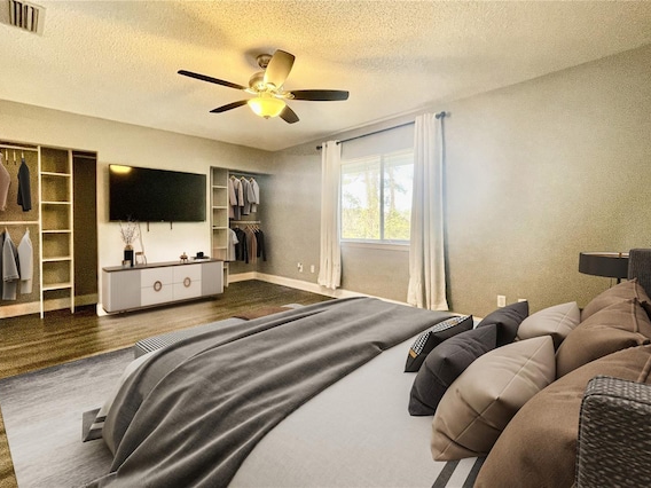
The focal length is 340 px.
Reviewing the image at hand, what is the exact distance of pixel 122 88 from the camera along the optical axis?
11.2ft

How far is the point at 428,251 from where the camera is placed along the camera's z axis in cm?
391

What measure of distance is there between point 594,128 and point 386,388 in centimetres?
308

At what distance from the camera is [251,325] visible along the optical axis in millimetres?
1814

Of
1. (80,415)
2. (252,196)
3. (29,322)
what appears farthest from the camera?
(252,196)

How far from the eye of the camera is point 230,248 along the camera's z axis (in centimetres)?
585

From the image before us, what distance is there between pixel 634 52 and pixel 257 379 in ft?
12.2

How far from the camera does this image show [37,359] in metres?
2.70

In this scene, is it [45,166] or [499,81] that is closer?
[499,81]

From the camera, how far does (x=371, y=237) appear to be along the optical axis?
477cm

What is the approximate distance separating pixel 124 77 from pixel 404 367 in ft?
11.6

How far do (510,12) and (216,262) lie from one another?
14.4 feet

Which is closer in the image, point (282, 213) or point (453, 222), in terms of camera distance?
point (453, 222)

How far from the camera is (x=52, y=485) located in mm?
1430

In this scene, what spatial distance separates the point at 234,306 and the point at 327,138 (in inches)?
114

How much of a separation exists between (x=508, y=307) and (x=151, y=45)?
308 centimetres

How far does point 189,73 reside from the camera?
2.43m

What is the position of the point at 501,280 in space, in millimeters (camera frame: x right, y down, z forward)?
(1818, 374, 3503)

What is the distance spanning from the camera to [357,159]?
15.9 ft

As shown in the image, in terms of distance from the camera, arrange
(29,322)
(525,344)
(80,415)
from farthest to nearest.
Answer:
1. (29,322)
2. (80,415)
3. (525,344)

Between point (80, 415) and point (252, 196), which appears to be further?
point (252, 196)

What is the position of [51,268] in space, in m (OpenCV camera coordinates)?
(-3.55, 0.32, 4.33)

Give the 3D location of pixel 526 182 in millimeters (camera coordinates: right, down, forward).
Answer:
(1956, -596, 3300)
